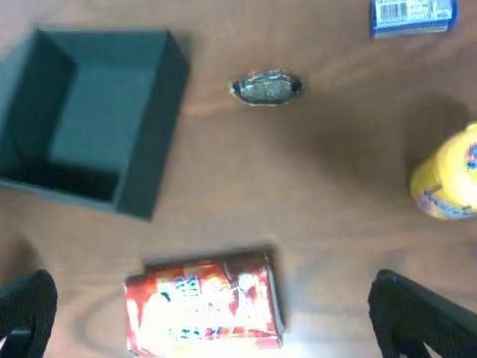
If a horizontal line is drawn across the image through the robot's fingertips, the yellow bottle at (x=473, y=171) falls above it.
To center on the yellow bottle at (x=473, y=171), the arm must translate right.
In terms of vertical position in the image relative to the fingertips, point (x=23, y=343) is further down.
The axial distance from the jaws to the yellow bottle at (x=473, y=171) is 5 inches.
